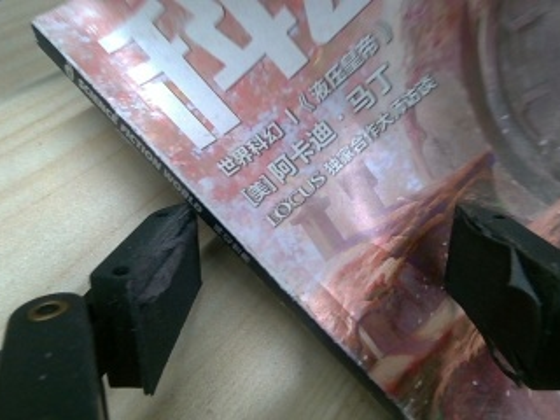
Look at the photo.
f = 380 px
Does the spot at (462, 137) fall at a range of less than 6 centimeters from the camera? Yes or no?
no
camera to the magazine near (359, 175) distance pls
10.0 centimeters
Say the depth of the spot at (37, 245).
10.1 centimeters
